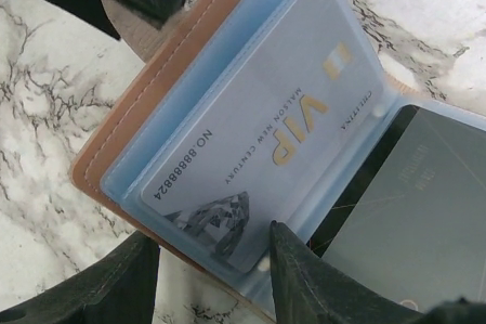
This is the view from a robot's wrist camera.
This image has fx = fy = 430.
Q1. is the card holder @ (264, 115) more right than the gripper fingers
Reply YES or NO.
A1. YES

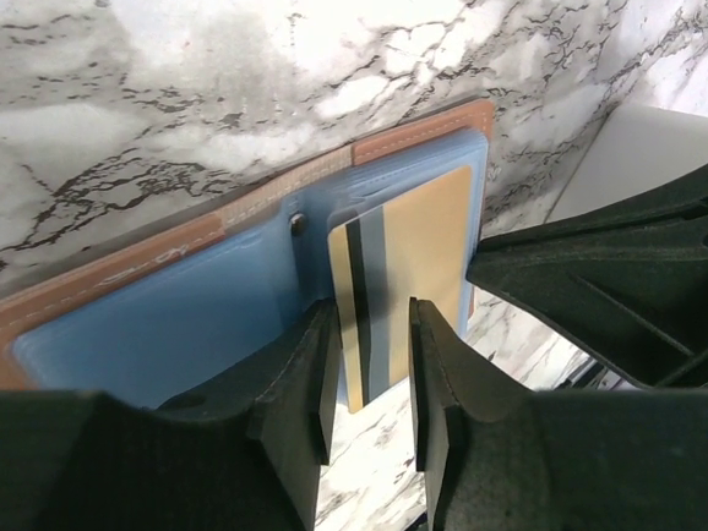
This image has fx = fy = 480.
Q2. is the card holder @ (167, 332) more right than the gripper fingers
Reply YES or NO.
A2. NO

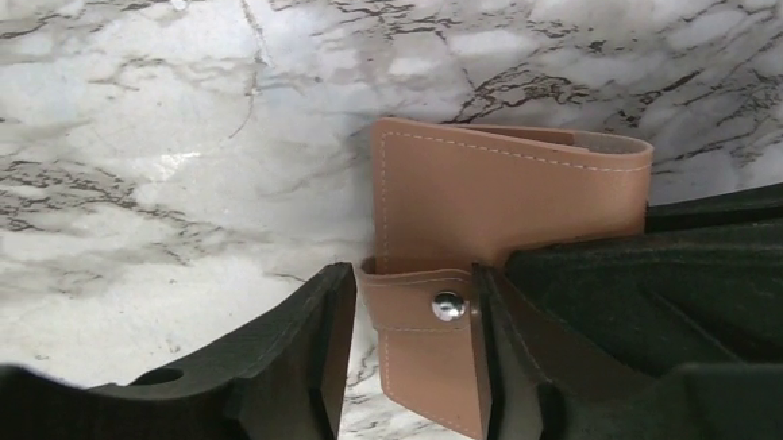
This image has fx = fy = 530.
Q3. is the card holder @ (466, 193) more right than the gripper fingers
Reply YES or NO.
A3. YES

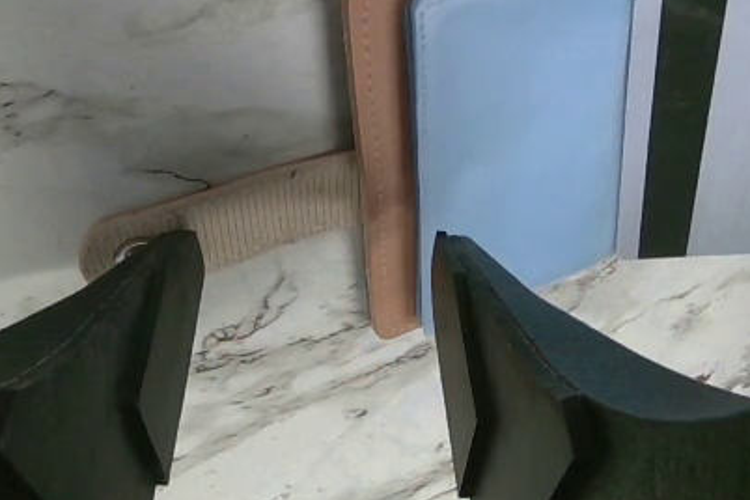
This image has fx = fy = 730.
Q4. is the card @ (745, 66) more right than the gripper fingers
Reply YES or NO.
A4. YES

